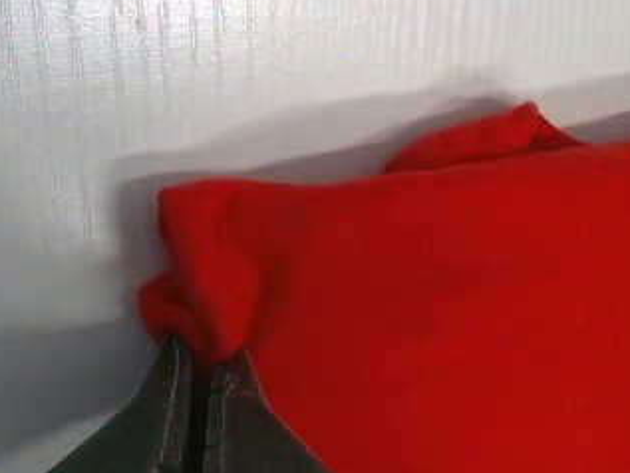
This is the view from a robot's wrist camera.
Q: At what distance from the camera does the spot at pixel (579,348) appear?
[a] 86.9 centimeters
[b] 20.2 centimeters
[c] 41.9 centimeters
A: [b] 20.2 centimeters
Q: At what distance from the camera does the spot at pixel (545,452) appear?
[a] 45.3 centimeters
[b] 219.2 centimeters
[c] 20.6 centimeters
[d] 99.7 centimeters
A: [c] 20.6 centimeters
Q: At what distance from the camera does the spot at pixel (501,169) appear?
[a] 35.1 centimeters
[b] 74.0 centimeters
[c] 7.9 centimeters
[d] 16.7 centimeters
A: [d] 16.7 centimeters
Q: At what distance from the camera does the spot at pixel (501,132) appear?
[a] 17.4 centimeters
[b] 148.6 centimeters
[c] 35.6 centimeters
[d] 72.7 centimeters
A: [a] 17.4 centimeters
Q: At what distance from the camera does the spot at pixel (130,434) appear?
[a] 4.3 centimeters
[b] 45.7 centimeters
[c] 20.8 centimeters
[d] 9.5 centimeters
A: [d] 9.5 centimeters
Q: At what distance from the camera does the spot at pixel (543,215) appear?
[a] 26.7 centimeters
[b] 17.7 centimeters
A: [b] 17.7 centimeters
